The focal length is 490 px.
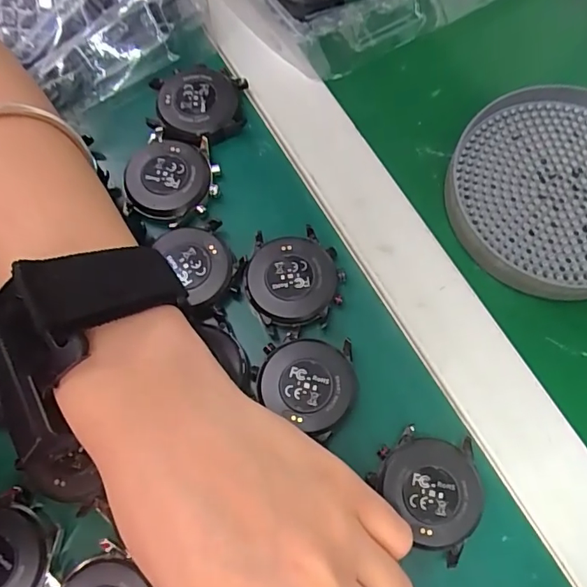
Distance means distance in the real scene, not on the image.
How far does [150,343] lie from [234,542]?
6.8 cm

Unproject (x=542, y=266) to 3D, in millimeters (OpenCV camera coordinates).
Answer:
(124, -13, 243)

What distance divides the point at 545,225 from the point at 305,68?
157 mm

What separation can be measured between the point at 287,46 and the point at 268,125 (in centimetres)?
5.0

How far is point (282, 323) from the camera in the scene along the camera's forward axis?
0.23 meters

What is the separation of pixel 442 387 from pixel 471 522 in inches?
2.29

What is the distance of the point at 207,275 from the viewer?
0.776 ft

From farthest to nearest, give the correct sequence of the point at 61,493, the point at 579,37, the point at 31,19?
the point at 579,37
the point at 31,19
the point at 61,493

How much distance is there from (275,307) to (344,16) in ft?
0.58

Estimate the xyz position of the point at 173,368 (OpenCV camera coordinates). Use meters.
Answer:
(-0.040, 0.026, 0.164)

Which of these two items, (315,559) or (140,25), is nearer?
(315,559)

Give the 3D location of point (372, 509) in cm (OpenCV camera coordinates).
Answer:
(2.8, 7.8, 17.0)

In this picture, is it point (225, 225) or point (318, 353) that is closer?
point (318, 353)

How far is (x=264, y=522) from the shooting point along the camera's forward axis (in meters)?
0.14

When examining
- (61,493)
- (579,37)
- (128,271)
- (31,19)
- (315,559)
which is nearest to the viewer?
(315,559)

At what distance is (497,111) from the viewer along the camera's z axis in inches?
10.67

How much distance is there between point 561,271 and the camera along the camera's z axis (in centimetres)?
24.2

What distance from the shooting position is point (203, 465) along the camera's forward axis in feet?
0.49

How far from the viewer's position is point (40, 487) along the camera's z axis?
0.21m

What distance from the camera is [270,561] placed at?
0.14 meters

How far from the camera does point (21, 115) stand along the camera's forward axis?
18.7 cm

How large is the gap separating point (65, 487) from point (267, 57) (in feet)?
0.82

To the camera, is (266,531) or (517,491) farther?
(517,491)
